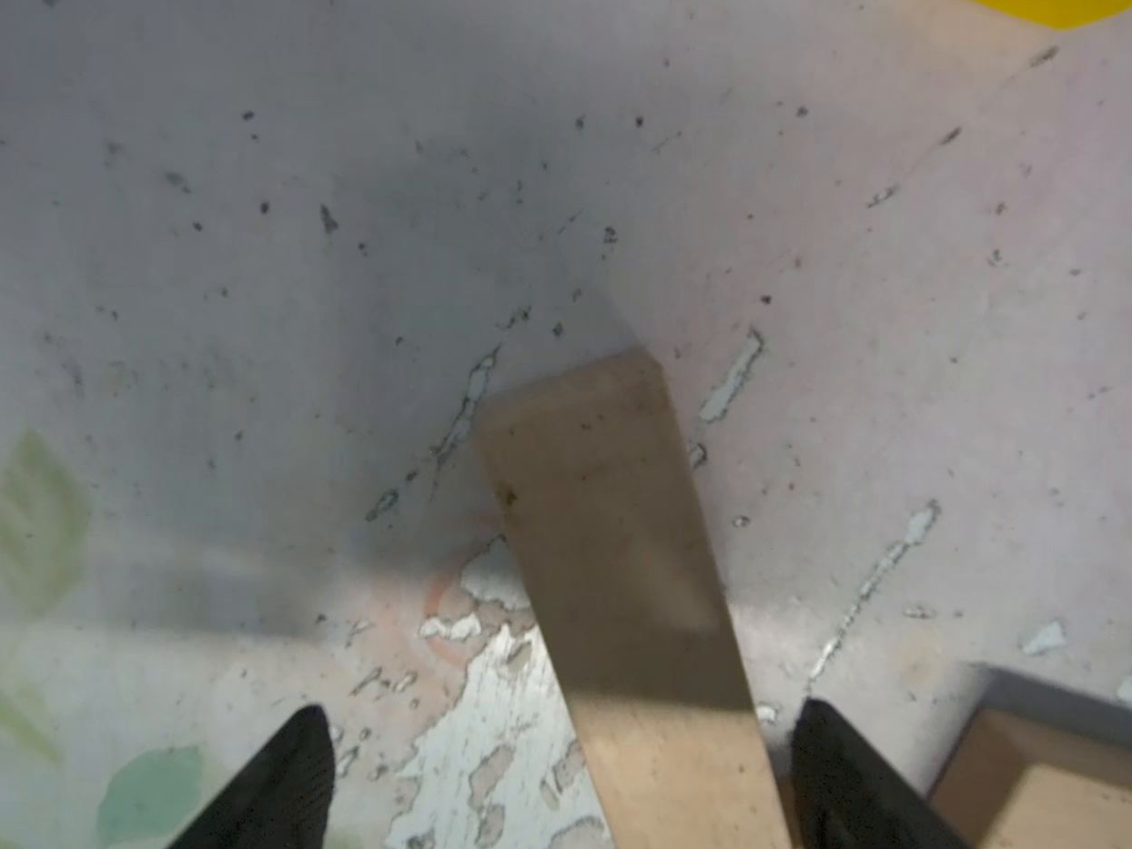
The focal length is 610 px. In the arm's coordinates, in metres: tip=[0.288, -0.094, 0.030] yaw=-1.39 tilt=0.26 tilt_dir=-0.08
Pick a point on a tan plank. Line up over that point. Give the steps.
Tan plank: at (626, 611)
Going straight down, the gripper lands at: (561, 699)
Offset right in the image ≈ 0.010 m
Offset up in the image ≈ 0.014 m
Image right, in the arm's axes = (cos(yaw), sin(yaw)) = (cos(-1.39), sin(-1.39)) = (0.180, -0.984)
Image up, in the arm's axes = (-sin(yaw), cos(yaw)) = (0.984, 0.180)
Move = offset right × image right + offset up × image up = 0.010 × (0.180, -0.984) + 0.014 × (0.984, 0.180) = (0.016, -0.007) m
Goal = tip + move = (0.288, -0.094) + (0.016, -0.007) = (0.304, -0.101) m
Length of the move = √(0.016² + (-0.007)²) = 0.017 m
Already lined up (within 0.02 m)? 0.017 < 0.02, so yes
